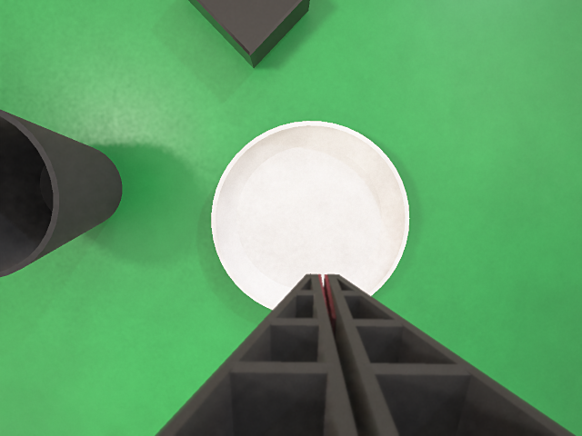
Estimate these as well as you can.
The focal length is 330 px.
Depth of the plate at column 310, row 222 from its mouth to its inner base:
15 millimetres
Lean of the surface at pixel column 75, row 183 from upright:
8 deg
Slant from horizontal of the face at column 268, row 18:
0 deg
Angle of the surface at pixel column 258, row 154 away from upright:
50 deg
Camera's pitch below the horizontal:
82 deg
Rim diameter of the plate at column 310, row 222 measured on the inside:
141 millimetres
